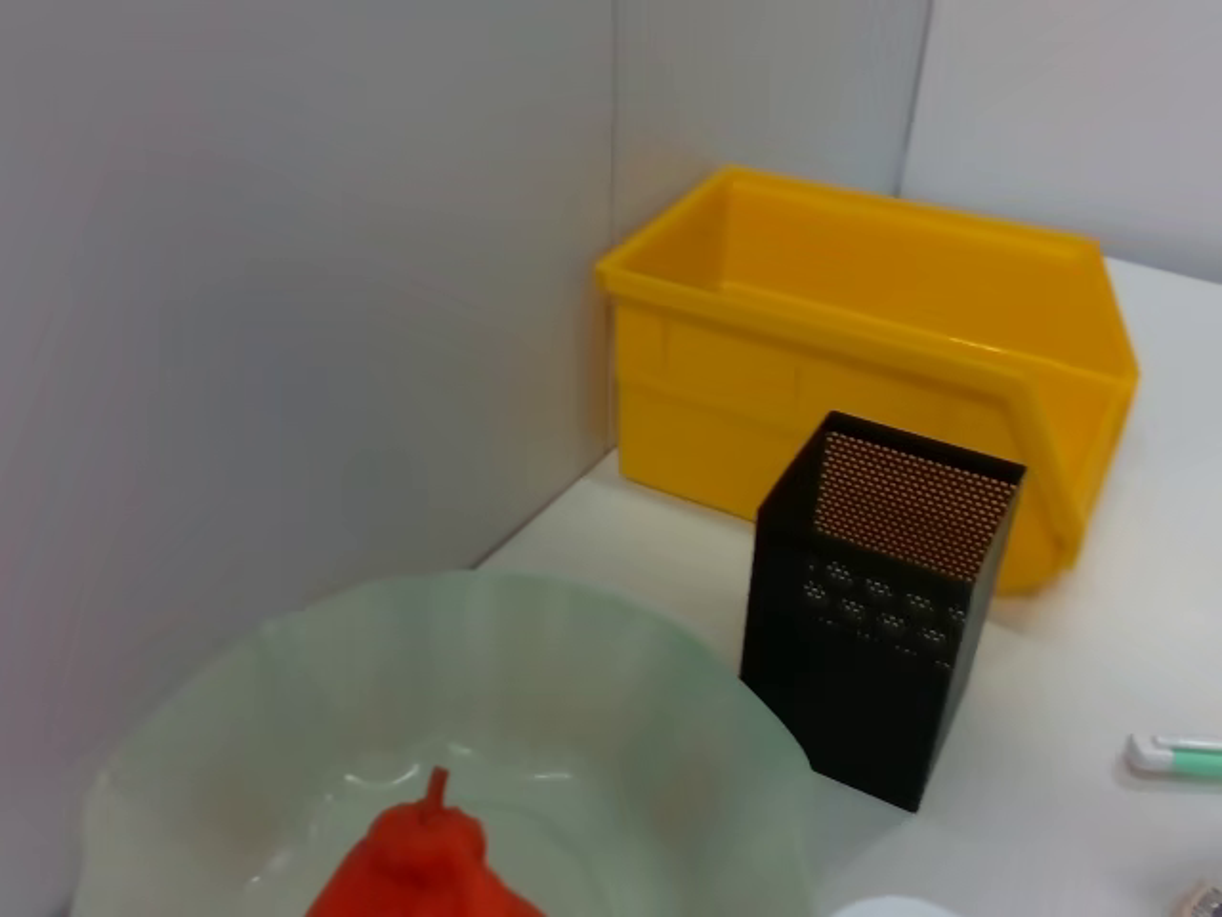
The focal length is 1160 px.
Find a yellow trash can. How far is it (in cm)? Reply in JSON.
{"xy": [869, 344], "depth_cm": 45.4}
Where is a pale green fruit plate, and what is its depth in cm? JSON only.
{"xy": [571, 658], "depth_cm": 41.7}
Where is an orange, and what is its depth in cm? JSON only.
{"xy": [417, 870], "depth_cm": 31.6}
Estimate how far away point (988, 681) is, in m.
0.471
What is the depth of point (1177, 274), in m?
0.774
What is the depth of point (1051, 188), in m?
0.815
